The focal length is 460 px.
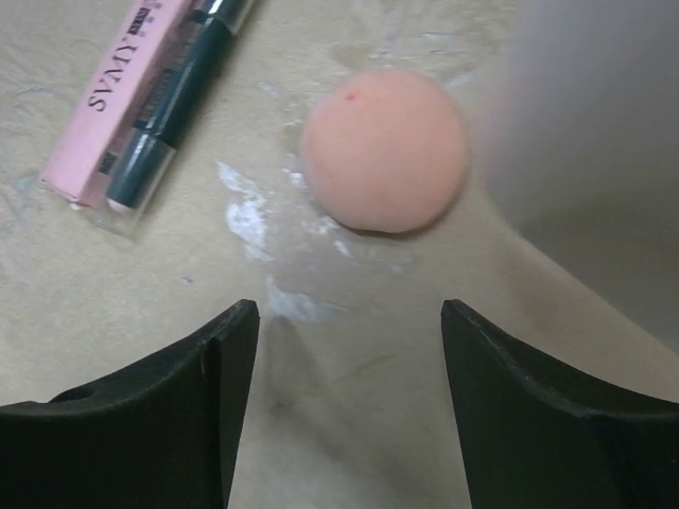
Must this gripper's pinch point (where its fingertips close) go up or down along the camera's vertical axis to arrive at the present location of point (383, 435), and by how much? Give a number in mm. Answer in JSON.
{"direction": "down", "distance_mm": 45}

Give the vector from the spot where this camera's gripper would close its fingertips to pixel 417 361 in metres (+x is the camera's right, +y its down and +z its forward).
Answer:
(0.024, 0.019, 0.010)

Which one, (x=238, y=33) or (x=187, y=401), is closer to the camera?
(x=187, y=401)

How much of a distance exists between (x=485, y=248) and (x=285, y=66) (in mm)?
101

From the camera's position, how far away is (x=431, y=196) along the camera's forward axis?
0.15 m

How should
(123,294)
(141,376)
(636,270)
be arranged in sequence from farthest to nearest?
(123,294), (636,270), (141,376)

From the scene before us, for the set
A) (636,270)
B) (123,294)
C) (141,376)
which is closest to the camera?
(141,376)

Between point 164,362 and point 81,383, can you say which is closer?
point 164,362

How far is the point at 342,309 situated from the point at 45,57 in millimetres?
158

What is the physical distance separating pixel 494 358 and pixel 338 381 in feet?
0.26

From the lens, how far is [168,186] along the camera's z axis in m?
0.18

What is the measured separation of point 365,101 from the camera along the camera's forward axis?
16.1 cm

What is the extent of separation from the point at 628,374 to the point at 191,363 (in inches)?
5.55

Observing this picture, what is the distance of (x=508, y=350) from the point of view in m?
0.10

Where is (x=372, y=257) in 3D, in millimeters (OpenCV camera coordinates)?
(12, 1, 165)

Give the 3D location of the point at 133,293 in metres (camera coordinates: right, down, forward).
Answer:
(-0.077, 0.015, 0.175)

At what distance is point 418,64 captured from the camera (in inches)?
6.74

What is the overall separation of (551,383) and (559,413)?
16 mm

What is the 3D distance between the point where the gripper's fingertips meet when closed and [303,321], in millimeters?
24

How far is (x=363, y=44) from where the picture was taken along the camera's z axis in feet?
0.57

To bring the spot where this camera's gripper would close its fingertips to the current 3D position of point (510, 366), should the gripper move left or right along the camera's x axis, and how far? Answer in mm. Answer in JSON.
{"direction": "right", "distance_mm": 30}

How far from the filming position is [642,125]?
15.9cm

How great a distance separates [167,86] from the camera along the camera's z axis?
16.6cm

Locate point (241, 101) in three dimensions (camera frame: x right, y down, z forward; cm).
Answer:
(-3.7, -5.8, 17.8)

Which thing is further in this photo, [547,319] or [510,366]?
[547,319]

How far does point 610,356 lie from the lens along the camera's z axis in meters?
0.15
